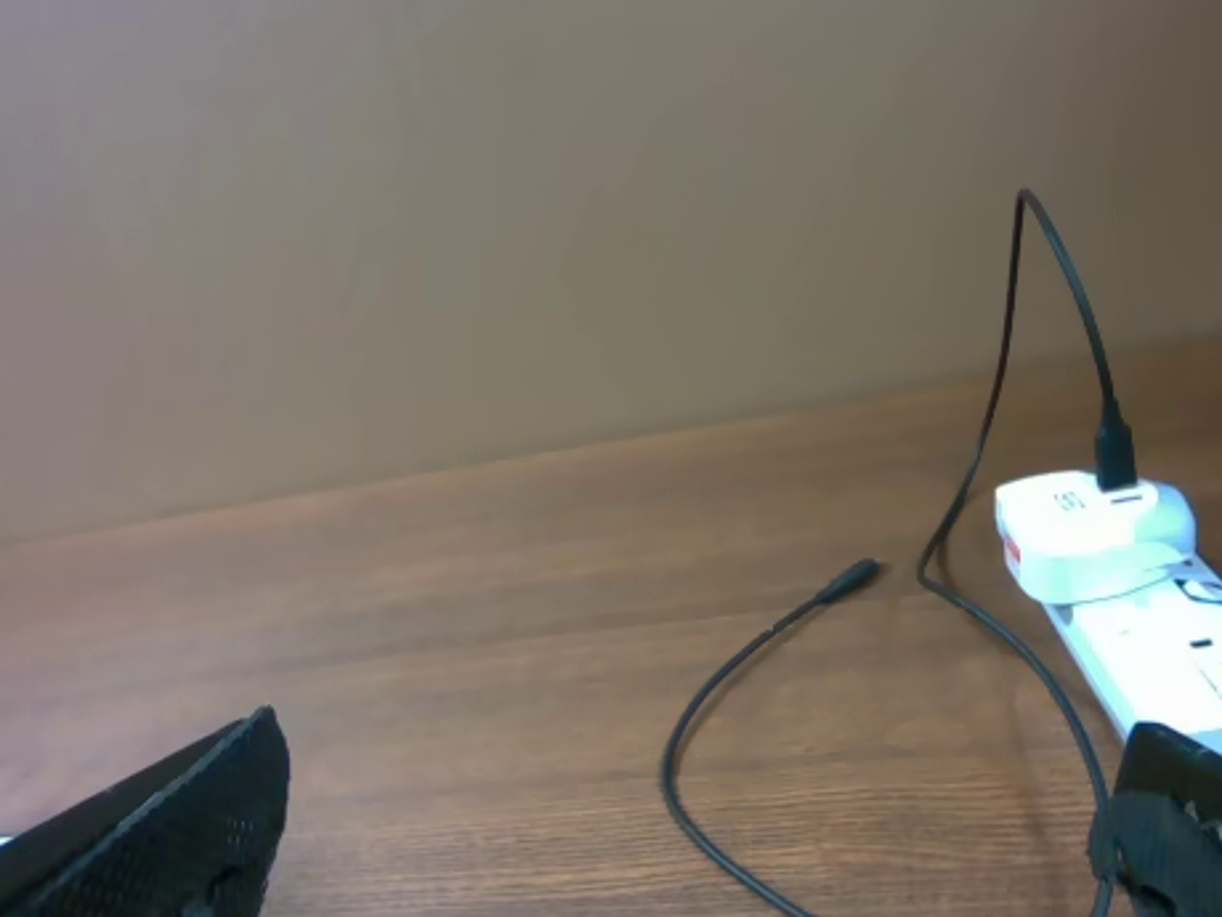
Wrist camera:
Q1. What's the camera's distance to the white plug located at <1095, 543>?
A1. 32.9 cm

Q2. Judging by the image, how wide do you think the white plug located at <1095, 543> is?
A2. 7.2 cm

